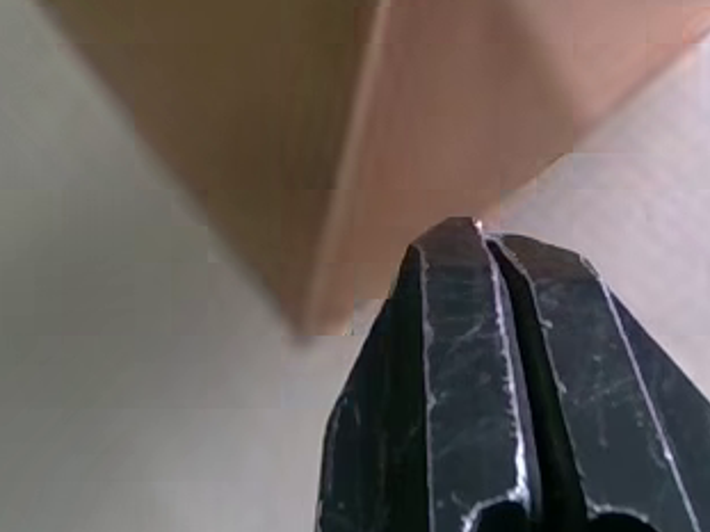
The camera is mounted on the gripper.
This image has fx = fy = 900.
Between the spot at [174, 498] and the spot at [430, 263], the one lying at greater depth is the spot at [174, 498].
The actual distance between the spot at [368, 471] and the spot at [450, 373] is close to 0.009 m.
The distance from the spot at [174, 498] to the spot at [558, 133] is 0.078 m.
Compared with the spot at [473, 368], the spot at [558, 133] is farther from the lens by 0.065 m.
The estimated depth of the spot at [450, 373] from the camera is 0.068 m.
